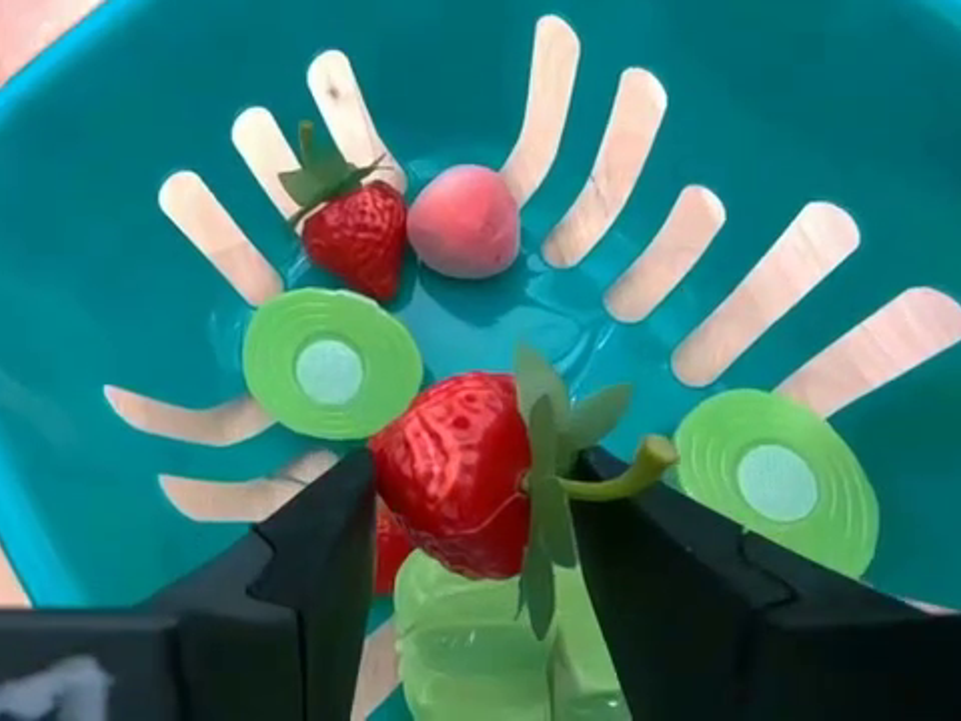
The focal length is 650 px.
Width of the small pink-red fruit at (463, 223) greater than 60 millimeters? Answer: No
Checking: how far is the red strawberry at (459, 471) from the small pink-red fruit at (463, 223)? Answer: Close to 105 millimeters.
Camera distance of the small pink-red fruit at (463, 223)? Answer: It's roughly 184 millimeters from the lens.
